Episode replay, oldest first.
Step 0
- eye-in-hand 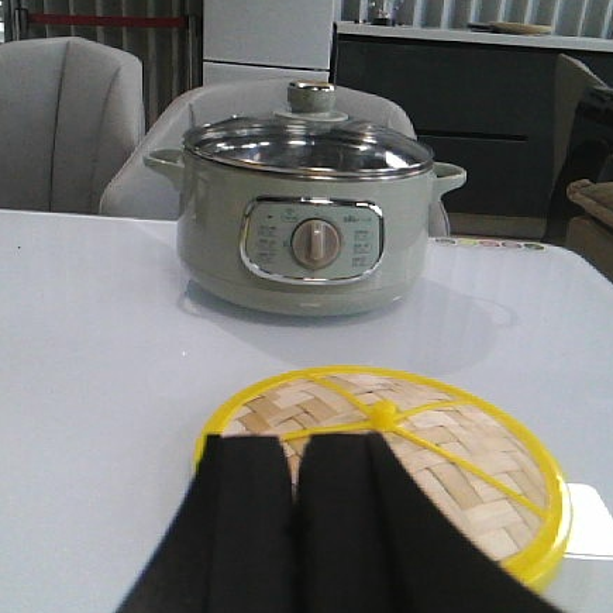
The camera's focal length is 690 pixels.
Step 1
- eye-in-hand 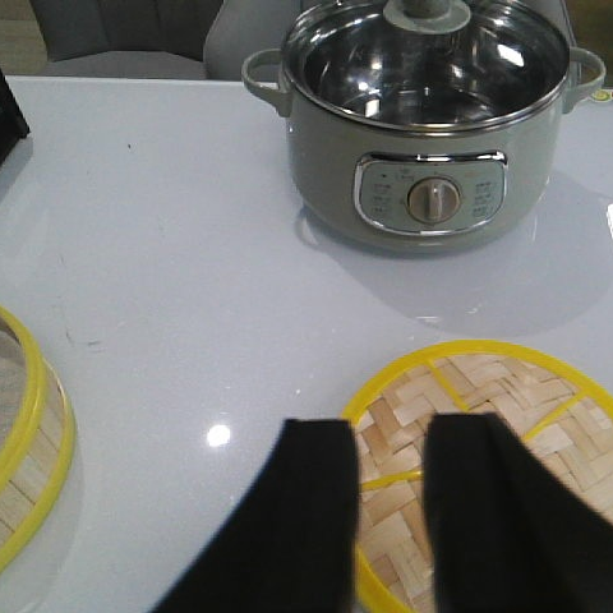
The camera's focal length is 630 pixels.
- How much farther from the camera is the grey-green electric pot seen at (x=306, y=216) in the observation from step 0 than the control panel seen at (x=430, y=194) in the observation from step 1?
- 8.3 cm
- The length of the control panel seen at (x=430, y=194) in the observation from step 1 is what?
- 12.0 cm
